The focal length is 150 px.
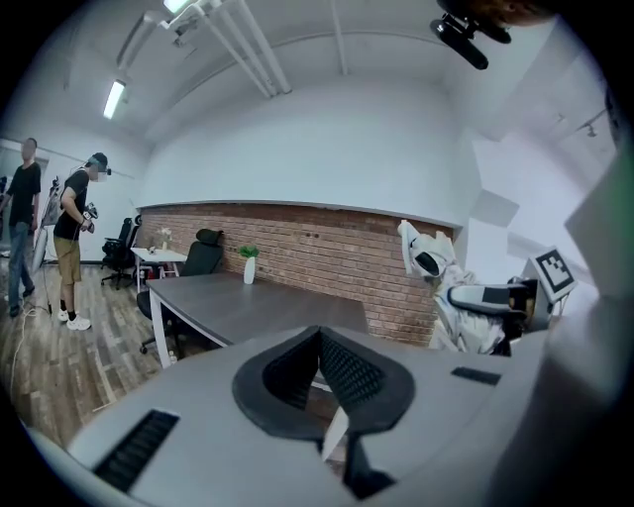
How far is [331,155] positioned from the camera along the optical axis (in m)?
1.043

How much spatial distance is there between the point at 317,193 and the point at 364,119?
2.642 ft

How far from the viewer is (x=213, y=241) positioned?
4.263 feet

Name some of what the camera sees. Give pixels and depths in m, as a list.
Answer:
- umbrella [436, 266]: 0.203 m
- small potted plant [249, 266]: 1.055 m

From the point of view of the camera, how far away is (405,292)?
39.80 inches

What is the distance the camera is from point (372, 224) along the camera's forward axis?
108.7cm

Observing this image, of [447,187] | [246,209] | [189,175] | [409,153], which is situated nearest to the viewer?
[447,187]

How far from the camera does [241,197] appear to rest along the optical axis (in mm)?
1231

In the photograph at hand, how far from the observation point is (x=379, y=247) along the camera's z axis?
1.070 meters

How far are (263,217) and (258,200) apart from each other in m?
0.172

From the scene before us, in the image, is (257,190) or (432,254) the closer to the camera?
(432,254)

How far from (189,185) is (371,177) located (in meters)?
2.087

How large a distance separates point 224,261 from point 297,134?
4.677 feet

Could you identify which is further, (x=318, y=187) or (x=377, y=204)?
(x=318, y=187)

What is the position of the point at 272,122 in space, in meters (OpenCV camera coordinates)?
(-0.438, -1.323, 1.199)

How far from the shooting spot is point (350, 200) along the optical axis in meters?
1.000

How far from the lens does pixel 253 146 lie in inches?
48.64

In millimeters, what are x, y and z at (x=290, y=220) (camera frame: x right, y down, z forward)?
(-218, -278, 1246)
